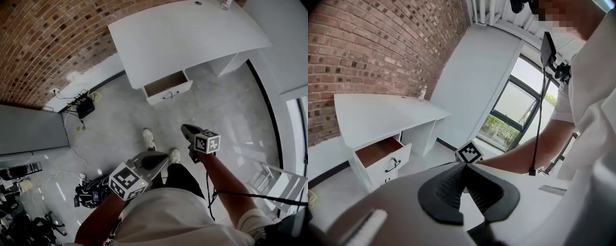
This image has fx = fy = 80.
I want to know how far point (415, 161) is from the camera.
Options: 1.1 m | 0.7 m
Answer: 1.1 m
I want to know how far point (527, 125) is from the camera.
Options: 0.8 m | 0.4 m | 1.6 m
Answer: 1.6 m
I want to know how far point (481, 79) is from the camera.
Options: 2.4 m | 1.4 m
Answer: 1.4 m
I want to know how far point (425, 152) is from the camera.
Options: 1.2 m | 2.3 m
Answer: 1.2 m
